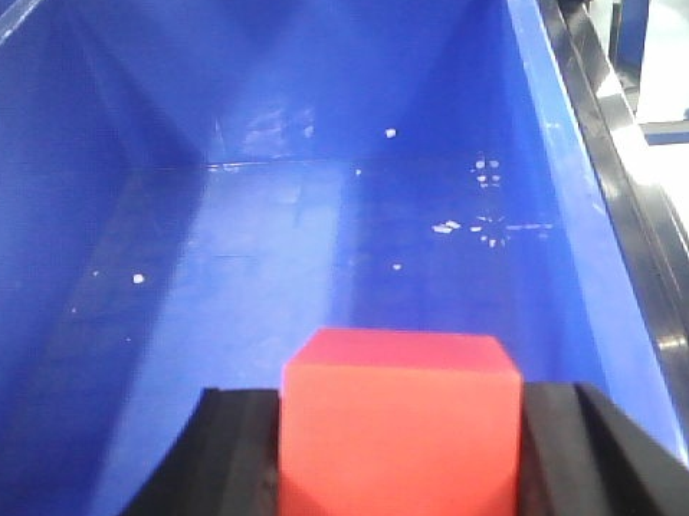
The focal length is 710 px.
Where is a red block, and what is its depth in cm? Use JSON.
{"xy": [400, 423], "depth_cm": 10.1}
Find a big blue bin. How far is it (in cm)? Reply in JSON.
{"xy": [202, 166], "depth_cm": 60.8}
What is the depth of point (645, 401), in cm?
21.7
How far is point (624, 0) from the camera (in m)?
0.91
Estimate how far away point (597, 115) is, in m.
0.63
